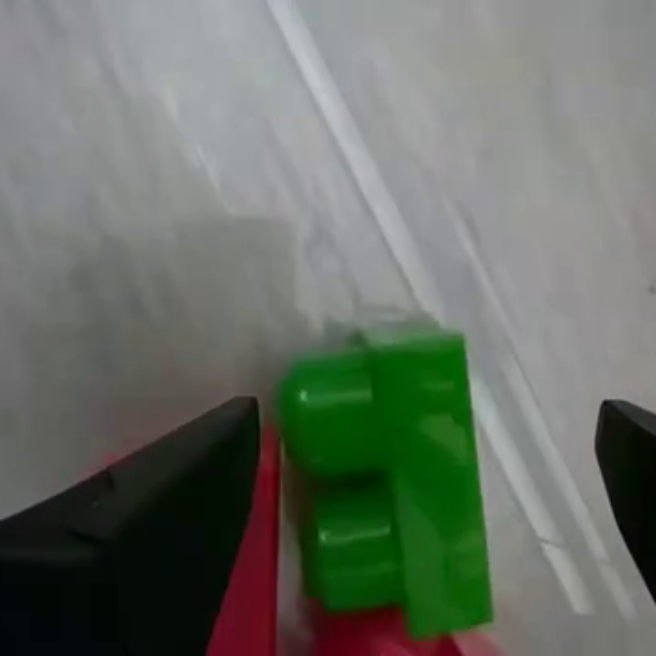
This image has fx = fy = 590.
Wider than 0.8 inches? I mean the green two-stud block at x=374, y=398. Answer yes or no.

Yes

